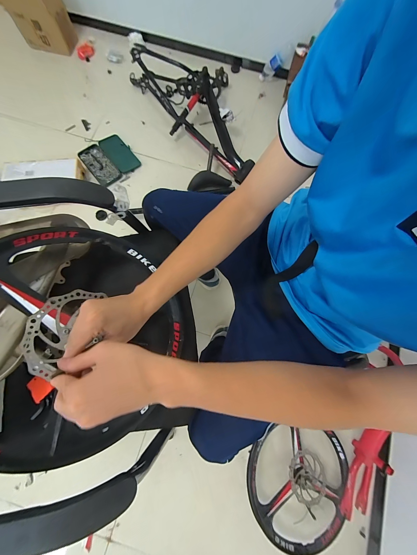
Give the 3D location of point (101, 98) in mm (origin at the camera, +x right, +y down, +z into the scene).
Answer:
(-599, -1006, 1198)

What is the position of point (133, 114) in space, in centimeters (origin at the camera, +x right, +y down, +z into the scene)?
(-42.0, -91.5, 120.0)

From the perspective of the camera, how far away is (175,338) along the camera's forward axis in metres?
0.50

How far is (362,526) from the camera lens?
0.82 meters

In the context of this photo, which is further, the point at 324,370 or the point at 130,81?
the point at 130,81

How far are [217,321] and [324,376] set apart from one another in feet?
2.24

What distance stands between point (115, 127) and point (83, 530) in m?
1.50

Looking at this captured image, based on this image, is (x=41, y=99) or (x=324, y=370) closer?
(x=324, y=370)

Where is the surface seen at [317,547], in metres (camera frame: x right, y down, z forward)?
(0.371, 0.923, 0.729)

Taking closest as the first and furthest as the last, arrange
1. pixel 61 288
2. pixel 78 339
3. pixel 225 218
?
pixel 78 339
pixel 225 218
pixel 61 288

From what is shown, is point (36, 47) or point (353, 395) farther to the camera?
point (36, 47)

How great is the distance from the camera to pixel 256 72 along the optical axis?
1.31m

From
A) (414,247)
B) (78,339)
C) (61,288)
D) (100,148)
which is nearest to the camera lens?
(414,247)

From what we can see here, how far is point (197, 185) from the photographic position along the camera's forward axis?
1091 millimetres

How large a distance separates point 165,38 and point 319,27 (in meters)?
0.87

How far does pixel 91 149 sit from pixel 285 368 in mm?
1360

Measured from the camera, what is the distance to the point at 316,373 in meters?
0.27

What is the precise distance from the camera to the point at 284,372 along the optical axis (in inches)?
10.73

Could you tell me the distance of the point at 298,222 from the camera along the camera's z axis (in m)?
0.46

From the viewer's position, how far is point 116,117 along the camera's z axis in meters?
1.19

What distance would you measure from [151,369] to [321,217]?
29.3cm

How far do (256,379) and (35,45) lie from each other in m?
2.02

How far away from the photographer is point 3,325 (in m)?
0.38
